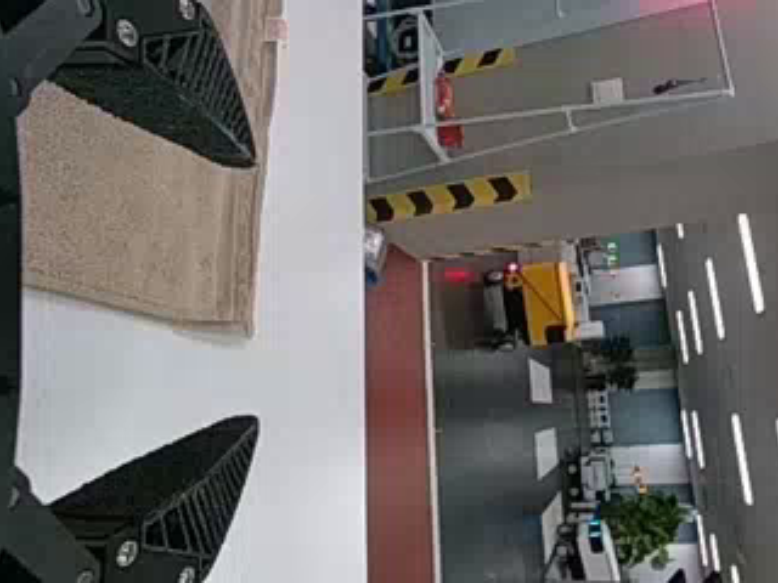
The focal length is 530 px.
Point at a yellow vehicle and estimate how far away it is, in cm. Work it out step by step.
Location: (528, 290)
Opposite edges: (524, 267), (534, 346)
Apparent size = sqrt((534 - 524)^2 + (346 - 267)^2) = 80 px
True size ≈ 72.6 cm
Depth = focal length * true size / apparent size = 530 * 72.6 / 80 = 481.0 cm
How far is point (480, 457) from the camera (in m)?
4.097
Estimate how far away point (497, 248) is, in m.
3.015
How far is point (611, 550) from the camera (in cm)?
651.7
